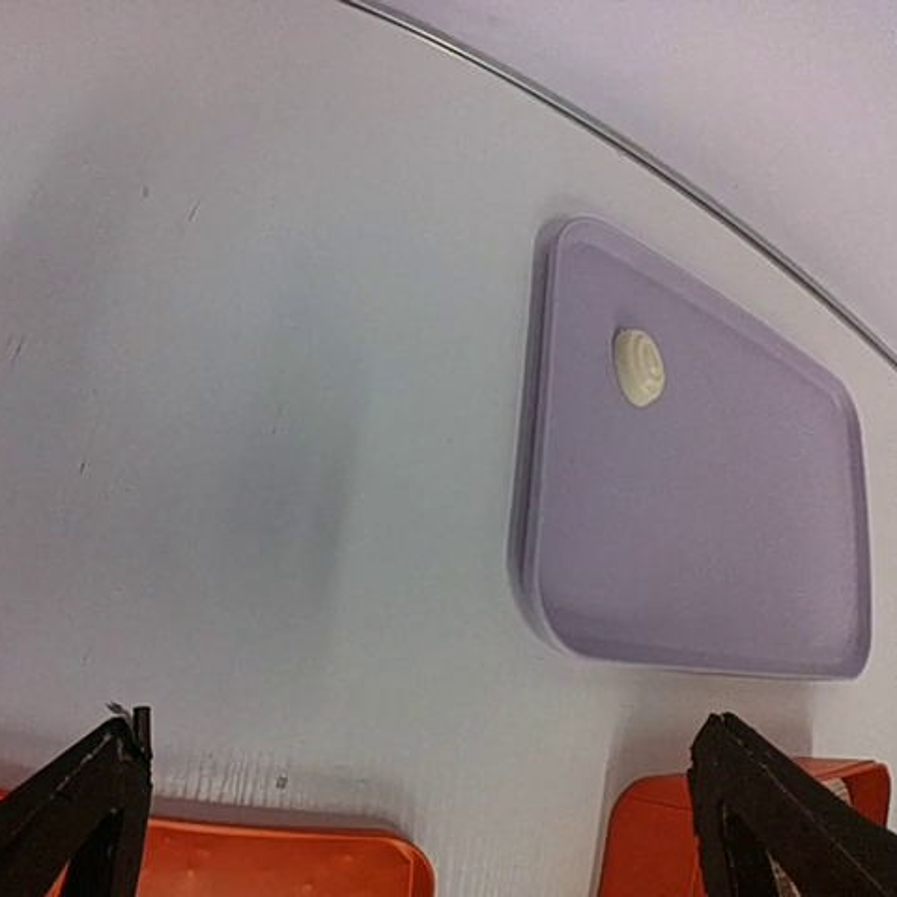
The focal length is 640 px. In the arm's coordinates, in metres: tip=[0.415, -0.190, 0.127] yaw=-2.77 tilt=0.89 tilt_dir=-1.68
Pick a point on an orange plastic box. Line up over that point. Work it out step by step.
Orange plastic box: at (191, 858)
Where the gripper would land: (243, 699)
Error right in the picture ≈ -0.019 m
Error up in the picture ≈ -0.056 m
Picture right, in the arm's axes = (cos(yaw), sin(yaw)) = (cos(-2.77), sin(-2.77)) = (-0.932, -0.363)
Picture up, in the arm's axes = (-sin(yaw), cos(yaw)) = (0.363, -0.932)
Move = error right × picture right + error up × picture up = -0.019 × (-0.932, -0.363) + (-0.056) × (0.363, -0.932) = (-0.003, 0.059) m
New position = tip + move = (0.415, -0.190) + (-0.003, 0.059) = (0.412, -0.131) m
Length of the move = √((-0.003)² + 0.059²) = 0.059 m
Lined up already (within 0.02 m)? 0.059 ≥ 0.02, so no
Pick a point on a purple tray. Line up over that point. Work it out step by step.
Purple tray: at (694, 533)
Where the gripper would land: (243, 699)
Error right in the picture ≈ 0.219 m
Error up in the picture ≈ 0.070 m
Picture right, in the arm's axes = (cos(yaw), sin(yaw)) = (cos(-2.77), sin(-2.77)) = (-0.932, -0.363)
Picture up, in the arm's axes = (-sin(yaw), cos(yaw)) = (0.363, -0.932)
Move = error right × picture right + error up × picture up = 0.219 × (-0.932, -0.363) + 0.070 × (0.363, -0.932) = (-0.179, -0.145) m
New position = tip + move = (0.415, -0.190) + (-0.179, -0.145) = (0.236, -0.335) m
Length of the move = √((-0.179)² + (-0.145)²) = 0.230 m
Lined up already (within 0.02 m)? 0.230 ≥ 0.02, so no
